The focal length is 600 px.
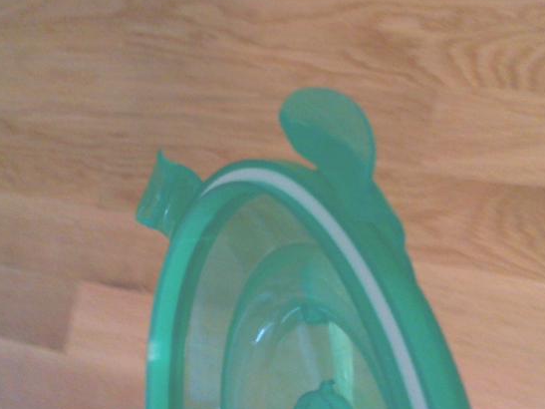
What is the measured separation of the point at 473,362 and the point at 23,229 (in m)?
0.296

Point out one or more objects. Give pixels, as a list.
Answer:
- lid (290, 328)

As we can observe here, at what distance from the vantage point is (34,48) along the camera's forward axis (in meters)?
0.410

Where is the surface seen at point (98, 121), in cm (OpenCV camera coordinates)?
(-11.3, -5.4, 39.6)

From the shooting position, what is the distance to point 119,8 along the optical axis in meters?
0.392

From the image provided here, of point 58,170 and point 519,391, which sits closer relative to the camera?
point 519,391

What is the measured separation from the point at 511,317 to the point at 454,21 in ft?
0.542

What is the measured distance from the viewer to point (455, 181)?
13.22 inches

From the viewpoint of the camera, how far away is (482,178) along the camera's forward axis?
1.087 ft

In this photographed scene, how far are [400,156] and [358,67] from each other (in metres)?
0.057

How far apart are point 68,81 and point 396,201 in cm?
22.8

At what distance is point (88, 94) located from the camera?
399 millimetres

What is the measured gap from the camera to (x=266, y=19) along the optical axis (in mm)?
363

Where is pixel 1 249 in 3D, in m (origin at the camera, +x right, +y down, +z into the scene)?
(-0.182, 0.030, 0.415)

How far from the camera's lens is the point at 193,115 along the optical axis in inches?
14.85

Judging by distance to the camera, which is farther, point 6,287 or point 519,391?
point 6,287

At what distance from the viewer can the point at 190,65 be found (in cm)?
37.7
